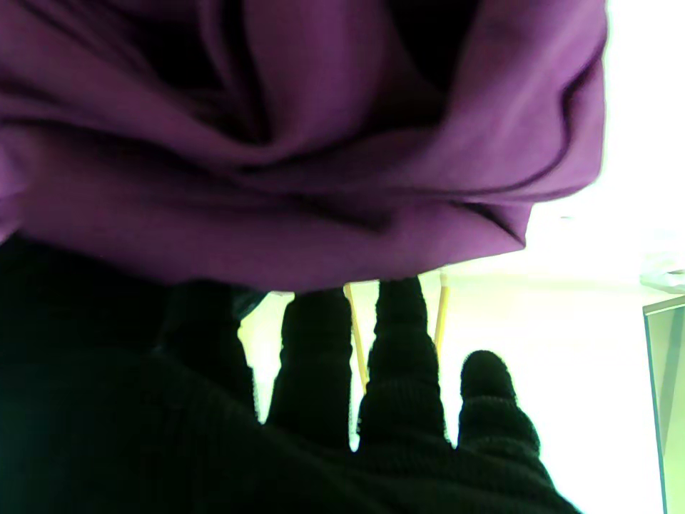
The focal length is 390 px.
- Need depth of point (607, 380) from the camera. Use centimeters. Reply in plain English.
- The depth of point (607, 380) is 51.3 cm.
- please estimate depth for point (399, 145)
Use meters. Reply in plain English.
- Point (399, 145) is at a depth of 0.078 m.
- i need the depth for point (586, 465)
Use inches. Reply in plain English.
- Seen from the camera, point (586, 465) lies at a depth of 20.2 in.
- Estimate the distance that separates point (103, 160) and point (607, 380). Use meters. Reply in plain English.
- Point (103, 160) and point (607, 380) are 0.600 m apart.
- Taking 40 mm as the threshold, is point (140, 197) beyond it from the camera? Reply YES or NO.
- YES
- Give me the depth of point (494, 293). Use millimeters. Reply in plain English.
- In this image, the depth of point (494, 293) is roughly 590 mm.
